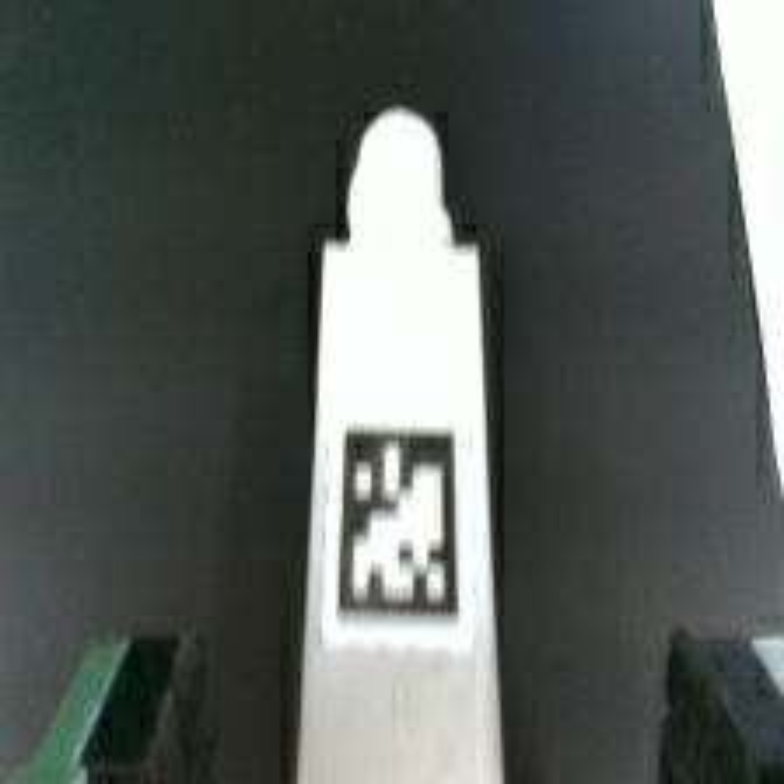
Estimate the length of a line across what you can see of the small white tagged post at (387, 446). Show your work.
Actual size ≈ 3.0 cm
Endpoints: (316, 446), (484, 446)
Size in the image = 484 − 316 = 168 px
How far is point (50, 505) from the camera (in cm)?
12.7
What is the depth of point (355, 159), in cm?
15.3
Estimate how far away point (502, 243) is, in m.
0.146
